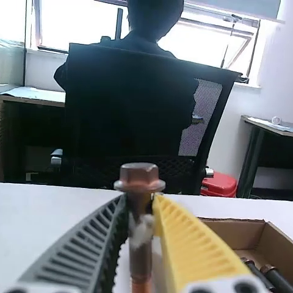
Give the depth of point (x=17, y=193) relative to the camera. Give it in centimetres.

42.8 cm.

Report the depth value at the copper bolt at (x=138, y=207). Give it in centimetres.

12.1 cm.

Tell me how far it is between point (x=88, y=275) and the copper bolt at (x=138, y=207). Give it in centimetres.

4.3 cm.

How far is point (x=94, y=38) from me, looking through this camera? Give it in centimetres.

176.9 cm.

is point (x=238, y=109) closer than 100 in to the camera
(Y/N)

Y.

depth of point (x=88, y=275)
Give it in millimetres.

82 mm.

